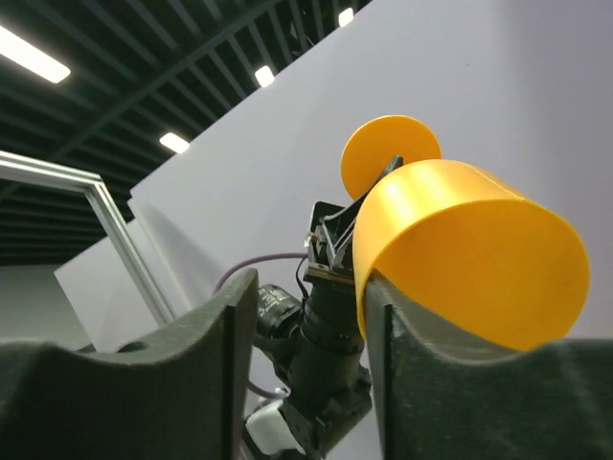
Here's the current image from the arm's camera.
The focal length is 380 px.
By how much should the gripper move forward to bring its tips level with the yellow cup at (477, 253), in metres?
0.023

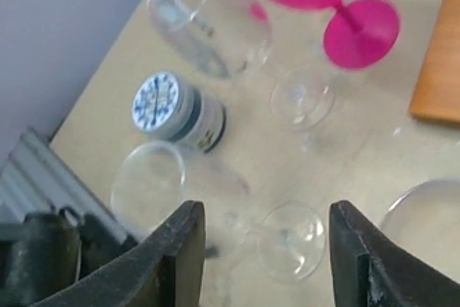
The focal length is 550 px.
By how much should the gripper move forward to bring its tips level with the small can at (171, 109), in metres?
0.261

